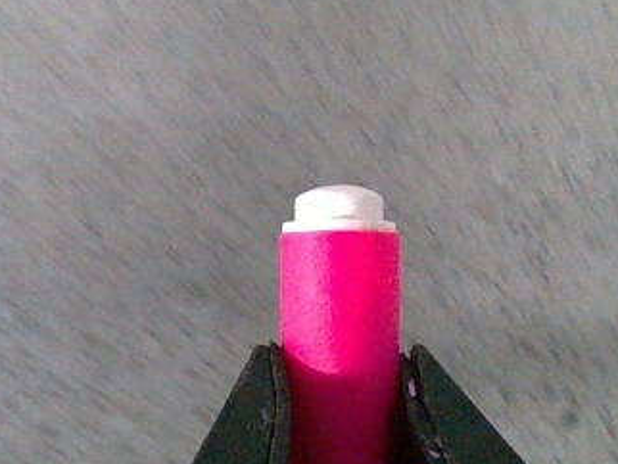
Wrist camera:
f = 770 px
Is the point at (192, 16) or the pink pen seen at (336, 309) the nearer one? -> The pink pen seen at (336, 309)
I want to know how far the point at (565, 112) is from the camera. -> ~22.3cm
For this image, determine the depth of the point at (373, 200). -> ~9.6cm
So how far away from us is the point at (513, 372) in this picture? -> ~19.8cm
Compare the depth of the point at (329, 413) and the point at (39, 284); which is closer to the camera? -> The point at (329, 413)
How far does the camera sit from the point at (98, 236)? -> ~24.7cm
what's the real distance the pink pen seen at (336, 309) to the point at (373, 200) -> ~1.6cm
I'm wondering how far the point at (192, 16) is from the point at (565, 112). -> ~13.4cm
